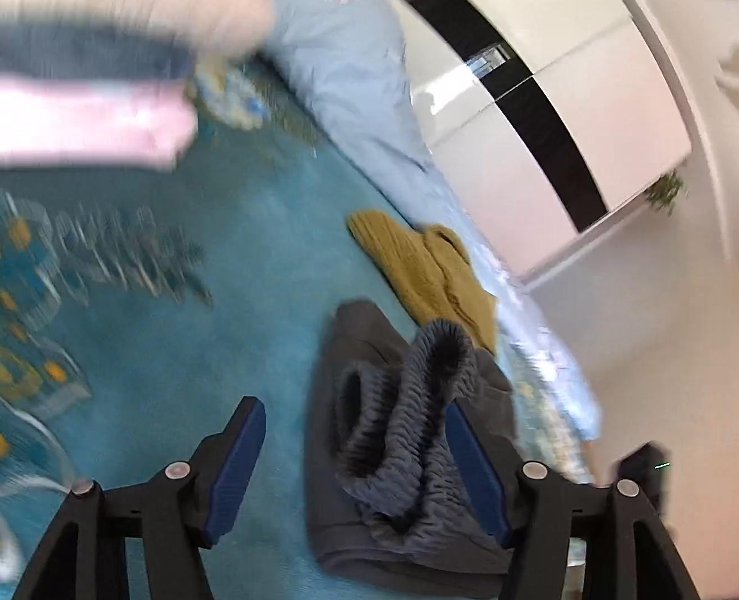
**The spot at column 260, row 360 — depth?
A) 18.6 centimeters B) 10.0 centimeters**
A)

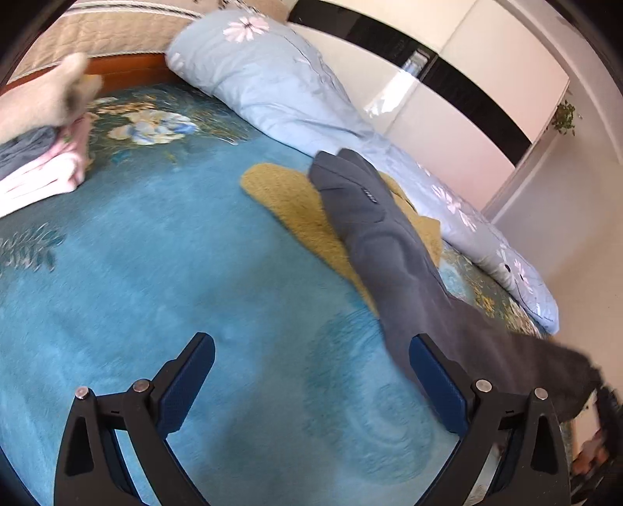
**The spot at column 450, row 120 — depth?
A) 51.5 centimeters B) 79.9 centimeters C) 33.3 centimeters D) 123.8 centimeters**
D)

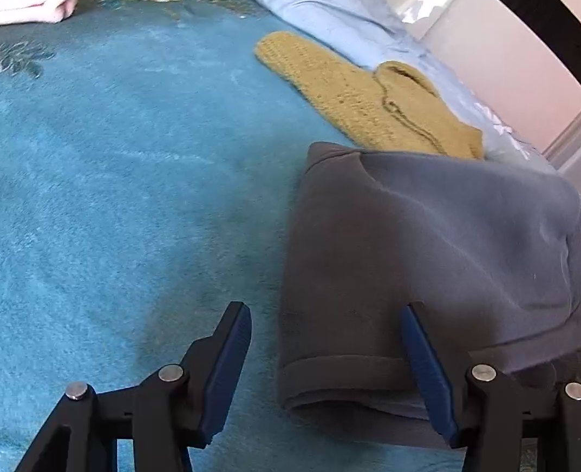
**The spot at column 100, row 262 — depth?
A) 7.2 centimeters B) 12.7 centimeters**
B)

